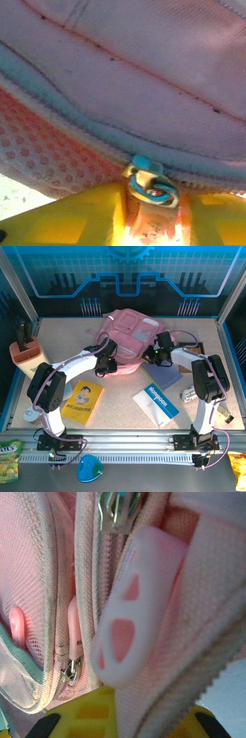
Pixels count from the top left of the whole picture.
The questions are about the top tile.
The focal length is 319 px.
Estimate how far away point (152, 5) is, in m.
0.086
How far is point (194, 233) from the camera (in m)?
0.066
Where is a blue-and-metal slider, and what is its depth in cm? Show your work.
Pixel: (150, 185)
Endpoints: (125, 170), (178, 196)
Size in pixels = √((178 − 125)² + (196 − 170)²) = 59 px
Actual size ≈ 1.5 cm
Depth = focal length × actual size ÷ size in pixels = 319 × 1.5 ÷ 59 = 8.1 cm
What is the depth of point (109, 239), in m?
0.064
